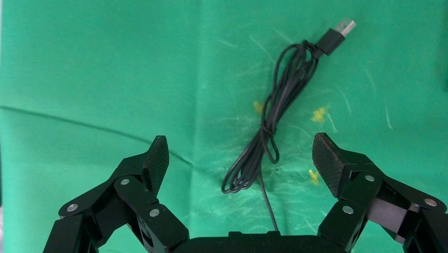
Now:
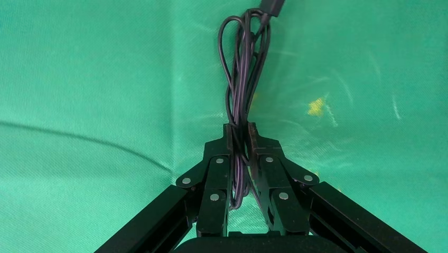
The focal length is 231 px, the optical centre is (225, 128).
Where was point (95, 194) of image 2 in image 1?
hidden
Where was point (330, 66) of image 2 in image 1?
[333, 80]
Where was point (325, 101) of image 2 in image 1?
[327, 110]
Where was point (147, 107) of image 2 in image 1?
[174, 109]
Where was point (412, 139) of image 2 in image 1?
[402, 147]
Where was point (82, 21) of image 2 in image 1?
[124, 33]
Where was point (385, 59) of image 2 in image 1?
[381, 76]
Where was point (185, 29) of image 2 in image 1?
[210, 44]
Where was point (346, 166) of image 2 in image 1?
hidden
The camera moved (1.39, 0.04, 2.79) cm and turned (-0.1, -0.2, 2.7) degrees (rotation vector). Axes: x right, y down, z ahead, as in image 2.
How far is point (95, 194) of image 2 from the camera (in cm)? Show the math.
Match in image 1: hidden, so can't triangulate
Depth ≈ 17.2 cm
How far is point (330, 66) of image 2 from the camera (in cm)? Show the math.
Match in image 1: (333, 80)
Lens distortion: small
Without the rotation = (333, 80) rotated by (0.1, 0.2, -2.7) degrees = (332, 74)
Disparity in y = 74 - 66 = 8 px, too small to triangulate
Depth ≈ 18.1 cm
